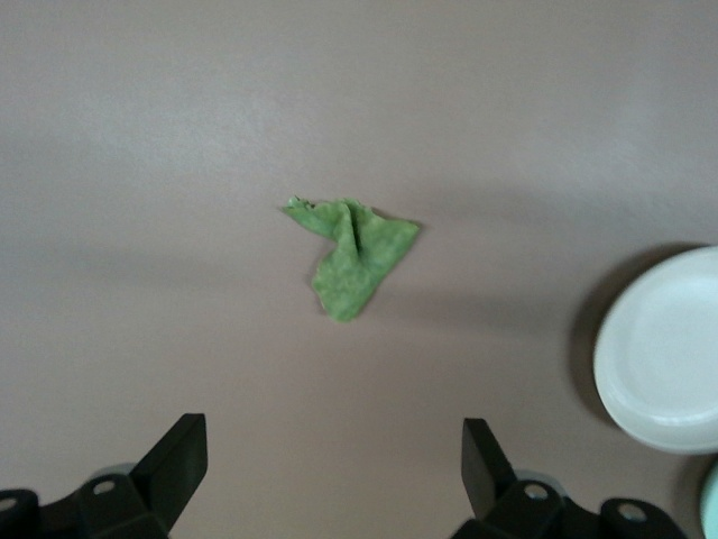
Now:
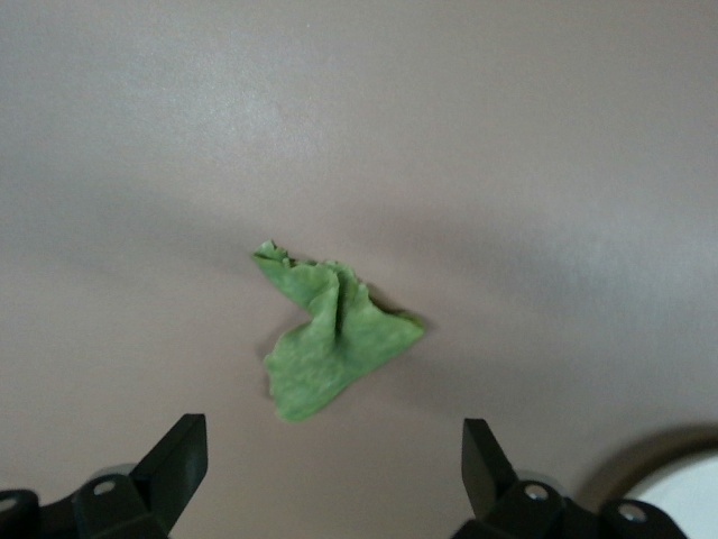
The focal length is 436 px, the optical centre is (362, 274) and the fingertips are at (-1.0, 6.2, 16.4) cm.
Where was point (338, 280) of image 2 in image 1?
[348, 208]
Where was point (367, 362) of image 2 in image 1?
[385, 262]
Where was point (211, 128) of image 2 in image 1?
[233, 127]
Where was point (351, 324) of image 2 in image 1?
[365, 235]
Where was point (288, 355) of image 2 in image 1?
[328, 273]
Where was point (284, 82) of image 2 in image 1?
[275, 81]
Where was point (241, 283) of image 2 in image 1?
[281, 232]
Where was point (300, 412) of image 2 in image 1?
[347, 313]
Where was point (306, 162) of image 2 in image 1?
[305, 132]
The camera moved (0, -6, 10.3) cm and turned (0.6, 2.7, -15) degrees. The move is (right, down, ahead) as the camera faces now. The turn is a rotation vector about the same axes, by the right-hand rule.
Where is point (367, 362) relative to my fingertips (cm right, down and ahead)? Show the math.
Match in image 1: (385, 262)
Lens distortion: small
With the camera's turn undone = (385, 262) rotated by (-0.6, -2.7, 15) degrees = (366, 270)
Shift in y = 270 - 362 = -92 px
Pixels from centre = 270 - 274 = -4 px
Depth = (focal length * move down - pixels from centre * move ahead) / shift = (436 * (-6) - (-4) * 10.3) / (-92) = (-2616 - (-41.2)) / (-92) = -2574.8 / (-92) = 28.0 cm
Right of the camera = (x - centre x) * depth / focal length = (367 - 362) * 28.0 / 436 = 0.3 cm
Down from the camera = (y - centre y) * depth / focal length = (362 - 274) * 28.0 / 436 = 5.7 cm
Offset = (right, down, depth) - fingertips = (0.3, 5.7, 28.0) - (-1.0, 6.2, 16.4) = (1.3, -0.5, 11.6) cm
If I closed now, would that point be between the fingertips? no
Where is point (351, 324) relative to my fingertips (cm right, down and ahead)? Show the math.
Match in image 1: (365, 235)
Lens distortion: small
With the camera's turn undone = (365, 235) rotated by (-0.6, -2.7, 15) degrees = (354, 239)
Shift in y = 239 - 324 = -85 px
Pixels from centre = 239 - 274 = -35 px
Depth = (focal length * move down - pixels from centre * move ahead) / shift = (436 * (-6) - (-35) * 10.3) / (-85) = (-2616 - (-360.5)) / (-85) = -2255.5 / (-85) = 26.5 cm
Right of the camera = (x - centre x) * depth / focal length = (351 - 362) * 26.5 / 436 = -0.7 cm
Down from the camera = (y - centre y) * depth / focal length = (324 - 274) * 26.5 / 436 = 3.0 cm
Offset = (right, down, depth) - fingertips = (-0.7, 3.0, 26.5) - (-1.0, 6.2, 16.4) = (0.3, -3.2, 10.1) cm
If I closed now, would that point be between the fingertips? no
